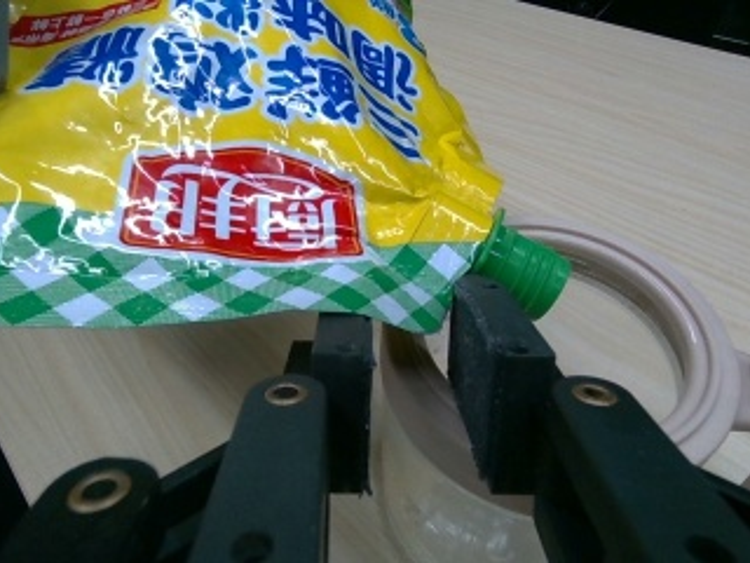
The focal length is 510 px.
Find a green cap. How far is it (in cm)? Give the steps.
Location: (519, 263)
Edges: (486, 241), (557, 294)
Span in the image = sqrt((557 - 486)^2 + (294 - 241)^2) = 89 px
Actual span: about 1.7 cm
Distance = focal length * actual span / span in the image = 510 * 1.7 / 89 = 9.7 cm
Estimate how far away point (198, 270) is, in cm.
8.2
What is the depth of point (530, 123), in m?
0.370
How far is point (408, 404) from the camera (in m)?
0.111
